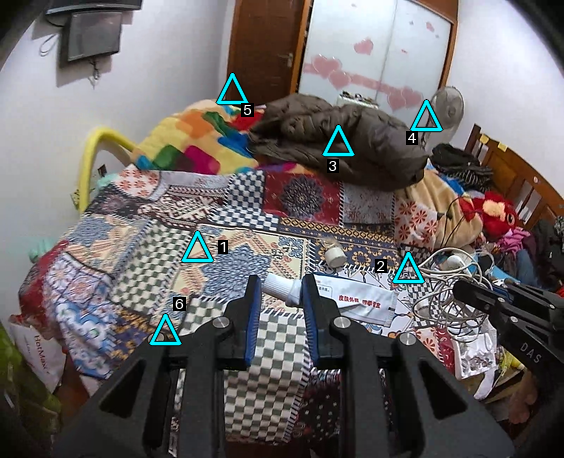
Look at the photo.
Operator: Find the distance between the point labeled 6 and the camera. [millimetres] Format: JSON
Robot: {"result_mm": 268}
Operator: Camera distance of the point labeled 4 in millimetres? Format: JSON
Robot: {"result_mm": 1729}
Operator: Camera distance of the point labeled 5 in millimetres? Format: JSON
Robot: {"result_mm": 2340}
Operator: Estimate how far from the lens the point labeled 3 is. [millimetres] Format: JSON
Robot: {"result_mm": 520}
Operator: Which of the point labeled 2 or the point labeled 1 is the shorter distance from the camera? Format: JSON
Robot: {"result": "point labeled 1"}
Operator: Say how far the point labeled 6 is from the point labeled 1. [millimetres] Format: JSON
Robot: {"result_mm": 180}
